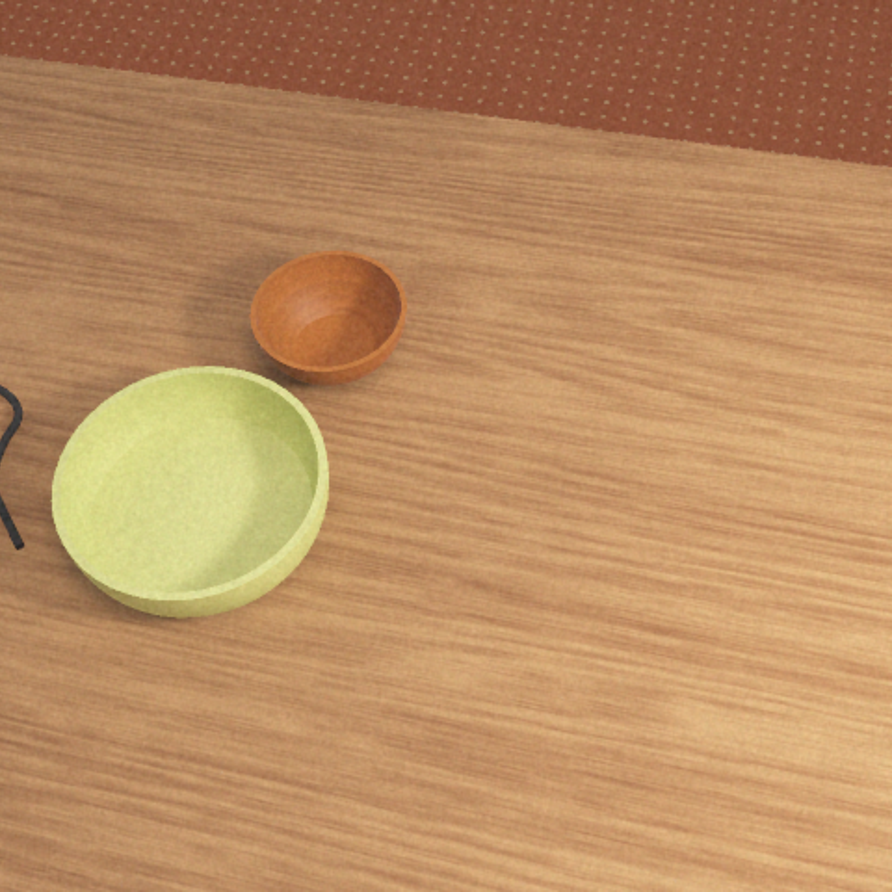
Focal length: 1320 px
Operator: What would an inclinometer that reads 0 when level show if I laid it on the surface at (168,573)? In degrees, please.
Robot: 0
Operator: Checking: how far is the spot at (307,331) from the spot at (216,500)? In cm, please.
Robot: 11.9
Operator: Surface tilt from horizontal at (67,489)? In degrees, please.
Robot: 82
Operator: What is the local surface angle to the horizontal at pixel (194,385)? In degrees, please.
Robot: 85
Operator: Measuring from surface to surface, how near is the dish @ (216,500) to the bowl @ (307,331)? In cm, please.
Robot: 1.3
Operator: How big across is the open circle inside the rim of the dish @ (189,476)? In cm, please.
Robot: 13.0
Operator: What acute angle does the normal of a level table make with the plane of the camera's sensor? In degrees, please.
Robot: 56
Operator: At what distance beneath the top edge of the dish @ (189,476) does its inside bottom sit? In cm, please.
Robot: 3.1
